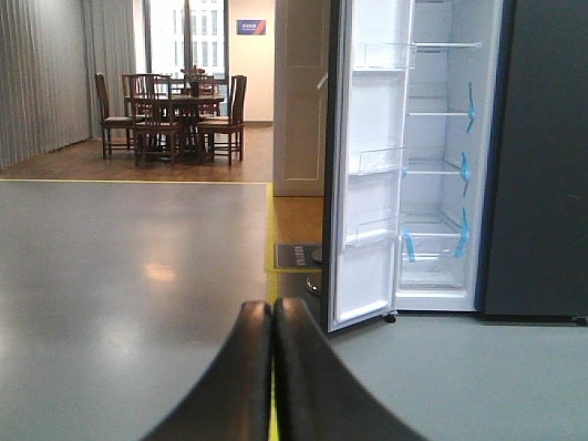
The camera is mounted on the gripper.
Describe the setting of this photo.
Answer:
It is a large indoor room with a smooth grey floor and a dining area at the back.
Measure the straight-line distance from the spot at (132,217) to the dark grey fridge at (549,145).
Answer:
275 cm.
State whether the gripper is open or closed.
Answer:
The gripper looks closed, with its dark fingers together.
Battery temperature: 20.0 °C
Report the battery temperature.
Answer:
20.0 °C
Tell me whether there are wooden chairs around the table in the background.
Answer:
Yes, there are wooden chairs around the table.
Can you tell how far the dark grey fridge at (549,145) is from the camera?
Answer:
212 cm.
